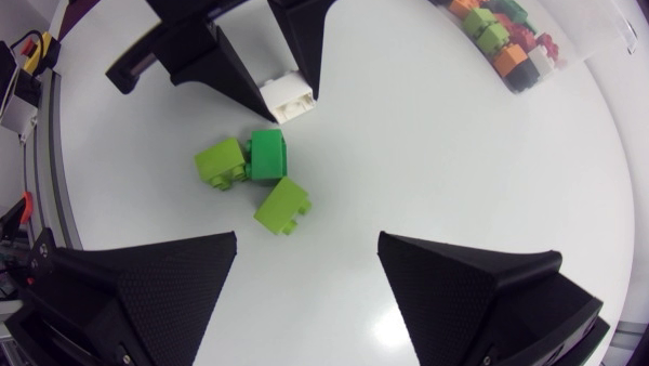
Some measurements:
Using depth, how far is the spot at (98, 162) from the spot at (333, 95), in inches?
Approximately 10 inches
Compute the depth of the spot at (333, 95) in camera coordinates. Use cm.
Approximately 19 centimeters
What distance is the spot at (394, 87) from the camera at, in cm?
Approximately 19 centimeters
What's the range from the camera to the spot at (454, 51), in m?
Approximately 0.21 meters
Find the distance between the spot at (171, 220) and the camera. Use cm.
Approximately 17 centimeters
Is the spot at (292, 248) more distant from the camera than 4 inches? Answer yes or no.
Yes
